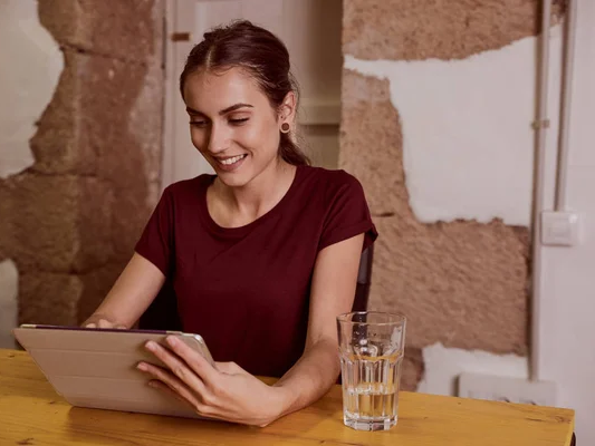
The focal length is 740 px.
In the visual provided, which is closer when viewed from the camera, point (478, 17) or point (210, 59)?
point (210, 59)

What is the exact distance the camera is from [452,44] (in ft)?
6.41

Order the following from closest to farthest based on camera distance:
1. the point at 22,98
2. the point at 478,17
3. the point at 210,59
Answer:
the point at 210,59 < the point at 478,17 < the point at 22,98

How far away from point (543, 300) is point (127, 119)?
1.44 meters

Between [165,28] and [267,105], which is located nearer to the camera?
[267,105]

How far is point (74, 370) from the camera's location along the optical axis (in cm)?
96

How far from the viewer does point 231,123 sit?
1.40 m

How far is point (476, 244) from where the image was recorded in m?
1.97

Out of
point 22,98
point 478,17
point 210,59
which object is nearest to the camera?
point 210,59

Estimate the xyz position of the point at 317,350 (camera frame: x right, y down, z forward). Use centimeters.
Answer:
(3, 21, 122)

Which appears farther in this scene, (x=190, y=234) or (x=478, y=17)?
(x=478, y=17)

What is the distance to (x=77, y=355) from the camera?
0.93 metres

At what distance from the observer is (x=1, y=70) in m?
2.31

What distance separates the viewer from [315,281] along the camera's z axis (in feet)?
4.57

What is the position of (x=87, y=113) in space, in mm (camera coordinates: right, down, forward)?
(-645, -338, 2288)

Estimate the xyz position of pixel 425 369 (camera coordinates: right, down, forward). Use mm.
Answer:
(355, 406, 2047)

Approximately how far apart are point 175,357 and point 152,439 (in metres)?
0.11

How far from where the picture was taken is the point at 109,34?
2367 millimetres

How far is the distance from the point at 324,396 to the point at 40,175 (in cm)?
152

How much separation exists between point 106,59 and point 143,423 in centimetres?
166

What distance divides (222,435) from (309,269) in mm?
564

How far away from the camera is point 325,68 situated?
2407 millimetres

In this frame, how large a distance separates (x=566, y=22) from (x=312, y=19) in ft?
2.83
